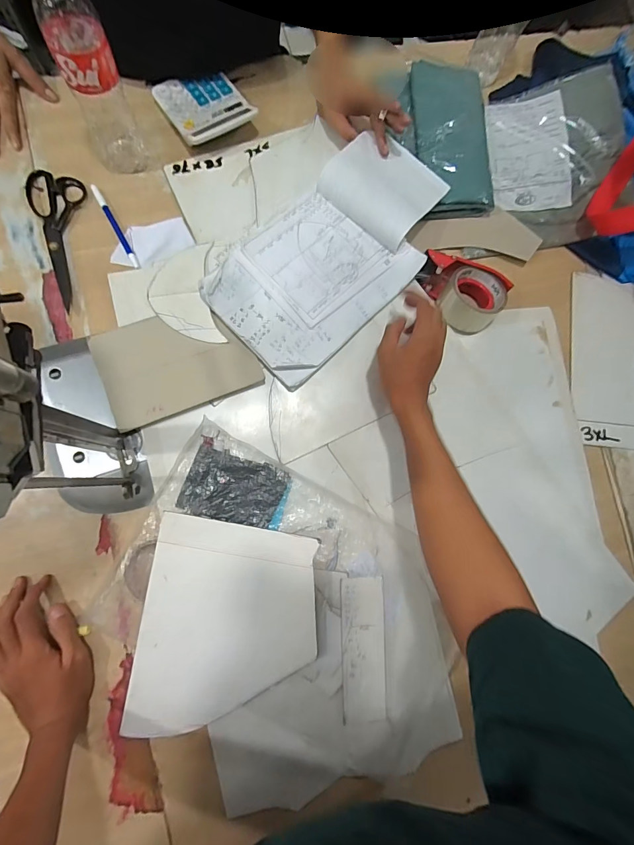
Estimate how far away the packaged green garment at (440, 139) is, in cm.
62.9
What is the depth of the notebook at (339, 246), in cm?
57.4
